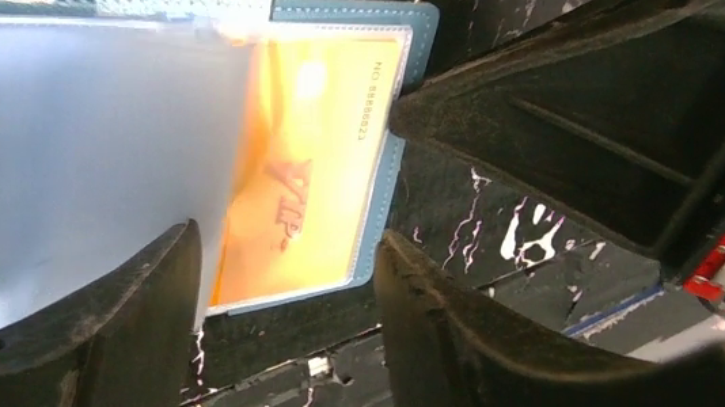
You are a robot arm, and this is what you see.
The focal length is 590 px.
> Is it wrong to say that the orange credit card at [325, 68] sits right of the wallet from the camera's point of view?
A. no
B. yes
A
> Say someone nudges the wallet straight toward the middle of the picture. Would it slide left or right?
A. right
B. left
A
